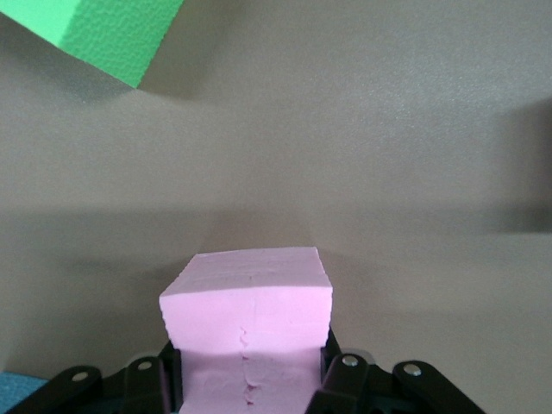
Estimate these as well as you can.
Operator: which is nearer, the pink block at [246, 320] or the spot at [504, 303]
A: the spot at [504, 303]
B: the pink block at [246, 320]
Robot: B
Operator: What distance is the spot at [166, 294] from the camera at?
A: 8.7in
B: 4.7in
Robot: B
Operator: I'm trying to tell which is farther from the camera, the spot at [182, 313] or the spot at [41, 144].
A: the spot at [41, 144]
B: the spot at [182, 313]
Robot: A
Operator: How far from the camera would you say the spot at [361, 363] is?
A: 7.1in
B: 4.4in
Robot: B
Operator: Find the distance between the spot at [174, 309] and the camera.
A: 10.2in
B: 4.7in
Robot: B
Operator: What is the depth value of the spot at [115, 99]?
A: 10.5in
B: 6.6in
Robot: B
